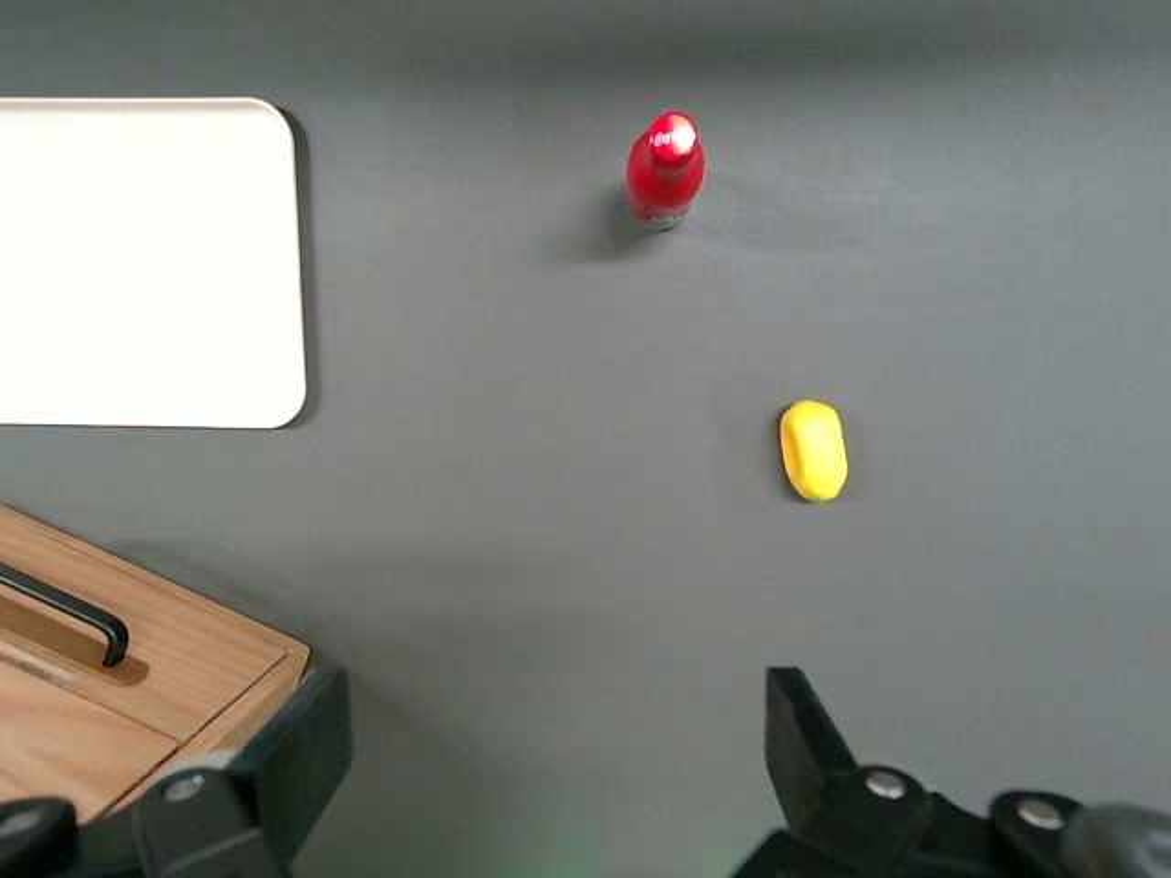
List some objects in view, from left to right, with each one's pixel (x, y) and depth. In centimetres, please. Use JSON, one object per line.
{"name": "white tray", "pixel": [150, 264], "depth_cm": 58.2}
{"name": "wooden drawer box", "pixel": [196, 675], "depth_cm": 49.7}
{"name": "red bottle", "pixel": [666, 165], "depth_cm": 42.8}
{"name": "yellow block", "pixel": [811, 436], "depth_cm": 54.6}

